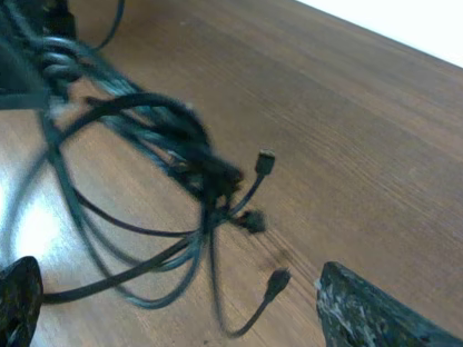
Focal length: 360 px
Work out how far the black plug at pixel (278,280) is from the camera's viewpoint.
(A) 44.4 centimeters
(B) 21.8 centimeters
(C) 90.1 centimeters
(D) 182.9 centimeters
A
what sideways move puts the gripper in line with the black plug at pixel (278,280)?
(A) 11.7 centimeters right
(B) 11.7 centimeters left
A
on the wrist cam picture how far up or down is the black plug at pixel (278,280) from where the fingers aim
(A) 26.4 centimeters down
(B) 26.4 centimeters up
A
